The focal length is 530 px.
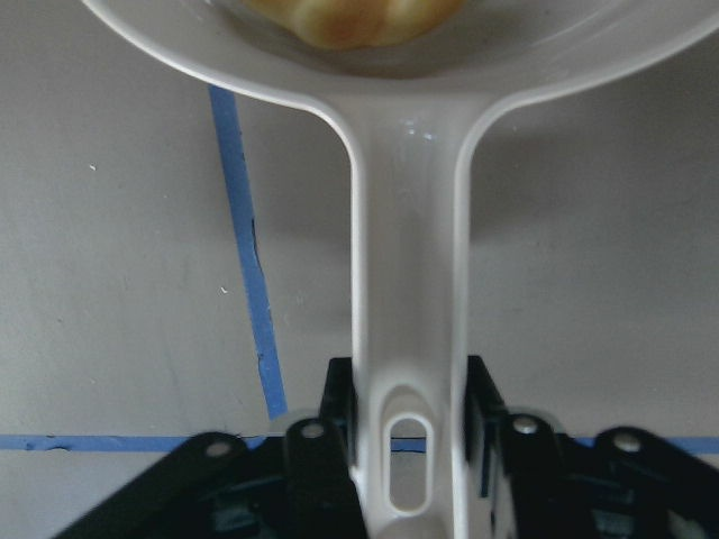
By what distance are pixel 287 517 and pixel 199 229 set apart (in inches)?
6.67

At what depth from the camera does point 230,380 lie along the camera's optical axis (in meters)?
0.257

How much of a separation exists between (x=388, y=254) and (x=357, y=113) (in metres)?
0.041

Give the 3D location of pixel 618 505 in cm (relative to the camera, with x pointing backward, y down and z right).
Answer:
(-10.1, 4.6, 4.8)

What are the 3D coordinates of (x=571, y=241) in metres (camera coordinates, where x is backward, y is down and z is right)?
(-0.215, -0.010, 0.083)

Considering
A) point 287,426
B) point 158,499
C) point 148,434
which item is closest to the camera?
point 158,499

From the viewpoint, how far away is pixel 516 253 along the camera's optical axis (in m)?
0.220

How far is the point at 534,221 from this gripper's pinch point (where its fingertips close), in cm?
9.7

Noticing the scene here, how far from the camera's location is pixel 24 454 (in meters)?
0.289

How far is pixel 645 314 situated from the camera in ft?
0.734

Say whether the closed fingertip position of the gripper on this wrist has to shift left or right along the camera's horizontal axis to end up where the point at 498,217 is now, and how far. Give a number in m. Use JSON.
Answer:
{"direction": "right", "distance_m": 0.041}

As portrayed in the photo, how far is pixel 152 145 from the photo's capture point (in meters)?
0.218

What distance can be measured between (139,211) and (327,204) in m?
0.083

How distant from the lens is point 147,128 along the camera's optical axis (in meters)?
0.216

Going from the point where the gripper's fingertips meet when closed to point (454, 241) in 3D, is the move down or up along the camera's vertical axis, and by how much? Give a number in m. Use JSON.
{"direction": "up", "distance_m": 0.046}

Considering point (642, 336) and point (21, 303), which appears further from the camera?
point (21, 303)

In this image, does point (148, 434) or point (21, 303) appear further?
point (148, 434)

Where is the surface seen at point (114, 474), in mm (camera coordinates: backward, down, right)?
(-287, 114, -140)

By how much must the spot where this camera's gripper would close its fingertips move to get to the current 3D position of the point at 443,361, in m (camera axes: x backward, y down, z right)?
(0.006, -0.011, 0.010)

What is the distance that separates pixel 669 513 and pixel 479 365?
0.060 m

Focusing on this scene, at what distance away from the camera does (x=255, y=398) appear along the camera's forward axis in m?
0.259

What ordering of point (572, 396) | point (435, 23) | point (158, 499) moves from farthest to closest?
point (572, 396) > point (435, 23) > point (158, 499)

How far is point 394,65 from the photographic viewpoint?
19.1cm

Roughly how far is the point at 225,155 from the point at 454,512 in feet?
0.519

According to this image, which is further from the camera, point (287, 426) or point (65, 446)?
point (65, 446)

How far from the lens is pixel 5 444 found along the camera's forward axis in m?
0.287

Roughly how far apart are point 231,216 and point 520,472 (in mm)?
172
